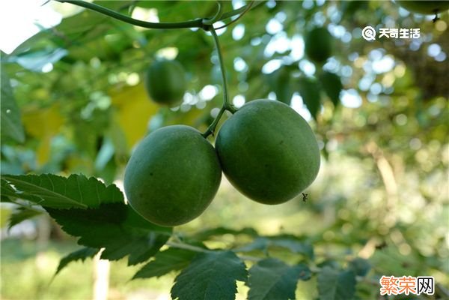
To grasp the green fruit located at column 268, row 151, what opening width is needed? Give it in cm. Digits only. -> 5.5
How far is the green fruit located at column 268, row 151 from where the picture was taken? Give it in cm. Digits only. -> 37.2
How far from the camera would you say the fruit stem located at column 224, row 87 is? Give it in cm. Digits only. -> 39.5
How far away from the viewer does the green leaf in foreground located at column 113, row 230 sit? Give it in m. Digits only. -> 0.421
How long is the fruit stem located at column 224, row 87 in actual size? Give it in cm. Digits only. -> 6.1
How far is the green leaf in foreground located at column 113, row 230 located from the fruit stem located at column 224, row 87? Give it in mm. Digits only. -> 110
